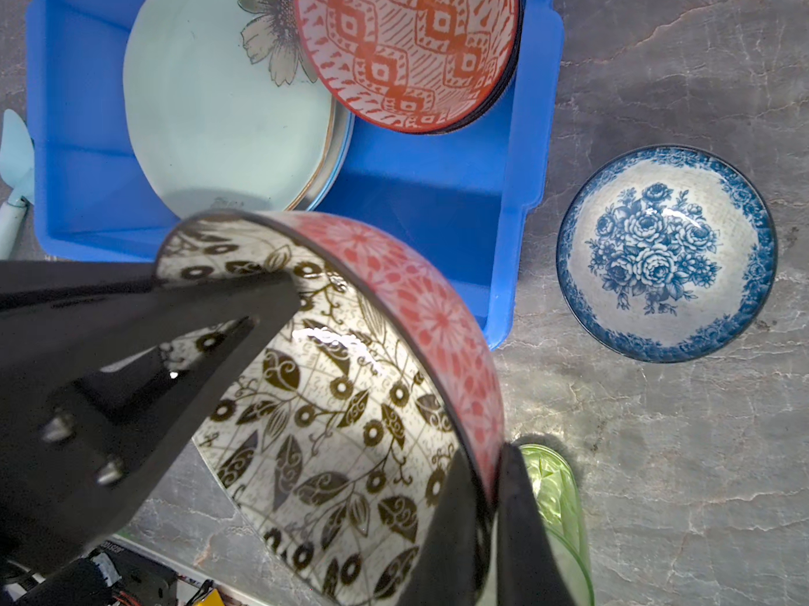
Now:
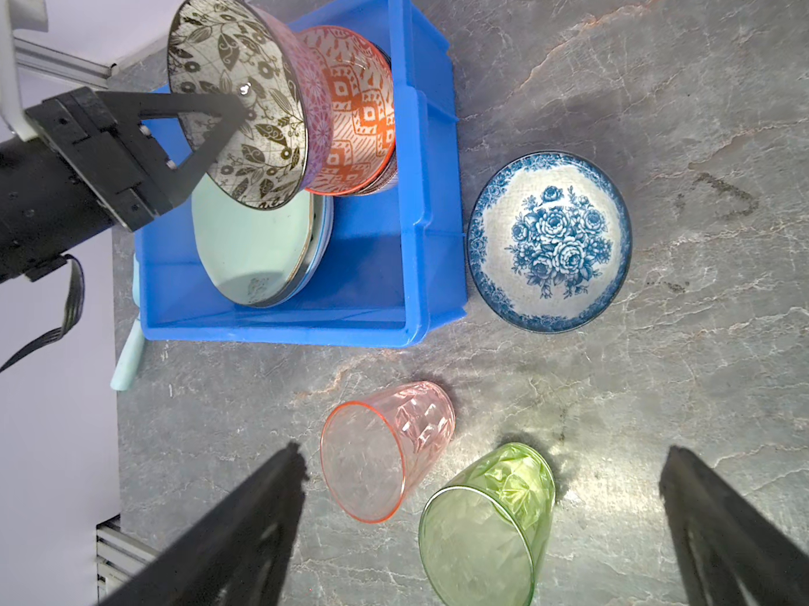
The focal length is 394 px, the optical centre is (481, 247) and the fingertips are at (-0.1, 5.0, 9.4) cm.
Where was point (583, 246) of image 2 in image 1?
[675, 259]
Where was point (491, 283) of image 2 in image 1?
[574, 285]
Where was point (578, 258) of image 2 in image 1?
[665, 270]
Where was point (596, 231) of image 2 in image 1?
[699, 247]
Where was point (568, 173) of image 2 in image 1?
[697, 178]
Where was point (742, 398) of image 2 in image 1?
[796, 443]
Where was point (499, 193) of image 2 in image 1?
[608, 180]
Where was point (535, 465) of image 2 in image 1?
[561, 471]
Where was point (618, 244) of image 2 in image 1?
[738, 274]
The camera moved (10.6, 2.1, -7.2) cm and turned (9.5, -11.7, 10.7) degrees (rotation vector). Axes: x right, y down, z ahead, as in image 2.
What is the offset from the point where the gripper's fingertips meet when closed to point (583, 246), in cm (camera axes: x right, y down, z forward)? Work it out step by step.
Same point in image 1: (675, 259)
Lens distortion: small
Without the rotation = (675, 259) rotated by (-9.5, 11.7, -10.7) degrees = (796, 281)
Shift in x = 796 - 583 = 213 px
Pixels from centre = 796 - 481 = 315 px
Depth = (focal length × move right - pixels from centre × move ahead) / shift = (394 × 10.6 - 315 × (-7.2)) / 213 = (4176.4 - (-2268)) / 213 = 6444.4 / 213 = 30.3 cm
Right of the camera = (x - centre x) × depth / focal length = (583 - 481) × 30.3 / 394 = 7.8 cm
Down from the camera = (y - centre y) × depth / focal length = (246 - 247) × 30.3 / 394 = -0.1 cm
From the fingertips = (right, down, depth) - fingertips = (7.8, -0.1, 30.3) - (-0.1, 5.0, 9.4) = (7.9, -5.1, 20.9) cm
If I closed now, would that point be between the fingertips? no
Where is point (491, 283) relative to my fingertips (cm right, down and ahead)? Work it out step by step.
Same point in image 1: (574, 285)
Lens distortion: small
Without the rotation = (574, 285) rotated by (-9.5, 11.7, -10.7) degrees = (681, 330)
Shift in x = 681 - 491 = 190 px
Pixels from centre = 681 - 481 = 200 px
Depth = (focal length × move right - pixels from centre × move ahead) / shift = (394 × 10.6 - 200 × (-7.2)) / 190 = (4176.4 - (-1440)) / 190 = 5616.4 / 190 = 29.6 cm
Right of the camera = (x - centre x) × depth / focal length = (491 - 481) × 29.6 / 394 = 0.8 cm
Down from the camera = (y - centre y) × depth / focal length = (283 - 247) × 29.6 / 394 = 2.7 cm
From the fingertips = (right, down, depth) - fingertips = (0.8, 2.7, 29.6) - (-0.1, 5.0, 9.4) = (0.9, -2.3, 20.2) cm
If I closed now, would that point be between the fingertips? no
